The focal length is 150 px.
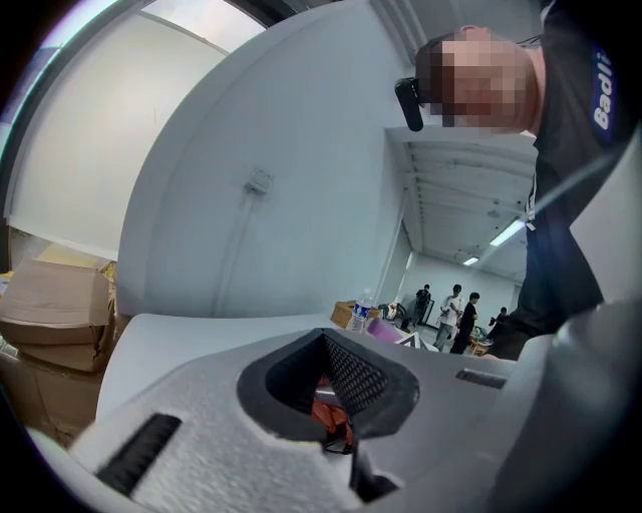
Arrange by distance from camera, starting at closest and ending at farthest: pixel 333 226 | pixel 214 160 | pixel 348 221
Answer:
pixel 214 160
pixel 333 226
pixel 348 221

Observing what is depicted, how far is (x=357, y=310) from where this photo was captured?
21.22 inches

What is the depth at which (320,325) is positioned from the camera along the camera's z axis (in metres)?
0.642

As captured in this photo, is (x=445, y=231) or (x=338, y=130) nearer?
(x=338, y=130)

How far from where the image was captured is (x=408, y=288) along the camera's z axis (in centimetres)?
407.2

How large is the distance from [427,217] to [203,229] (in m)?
3.537

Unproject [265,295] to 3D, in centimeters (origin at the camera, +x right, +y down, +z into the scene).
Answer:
(-25.1, 17.7, 65.4)

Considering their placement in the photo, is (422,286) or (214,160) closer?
(214,160)

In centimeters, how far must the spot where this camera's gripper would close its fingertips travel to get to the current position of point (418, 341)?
18.0

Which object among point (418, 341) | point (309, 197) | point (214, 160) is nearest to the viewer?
point (418, 341)

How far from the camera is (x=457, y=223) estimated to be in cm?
233.0

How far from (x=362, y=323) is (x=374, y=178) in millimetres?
1133

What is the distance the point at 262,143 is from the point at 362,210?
85.6 centimetres

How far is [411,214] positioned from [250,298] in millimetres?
3004

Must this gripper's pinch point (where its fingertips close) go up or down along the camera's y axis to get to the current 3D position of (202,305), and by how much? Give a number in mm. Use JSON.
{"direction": "down", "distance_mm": 122}

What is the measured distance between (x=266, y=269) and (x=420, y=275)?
4652 mm

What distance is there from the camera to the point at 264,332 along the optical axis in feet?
1.494

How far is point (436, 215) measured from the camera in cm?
248.6

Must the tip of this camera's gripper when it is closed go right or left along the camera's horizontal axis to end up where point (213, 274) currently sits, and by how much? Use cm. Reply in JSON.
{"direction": "left", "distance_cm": 38.3}

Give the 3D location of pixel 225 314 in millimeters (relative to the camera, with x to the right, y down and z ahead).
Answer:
(-380, 231, 524)

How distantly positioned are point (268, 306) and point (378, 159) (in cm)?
138.6

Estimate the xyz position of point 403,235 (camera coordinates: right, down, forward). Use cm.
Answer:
(187.5, -46.1, 315.2)

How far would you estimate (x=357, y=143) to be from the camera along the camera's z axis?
2.838 ft

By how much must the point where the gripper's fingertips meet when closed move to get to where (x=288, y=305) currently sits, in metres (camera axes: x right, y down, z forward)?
(-0.181, 0.210, 0.671)

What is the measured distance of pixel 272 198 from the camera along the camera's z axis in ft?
1.861

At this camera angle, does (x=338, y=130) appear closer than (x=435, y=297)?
Yes

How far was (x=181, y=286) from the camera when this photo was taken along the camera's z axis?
38.0 centimetres
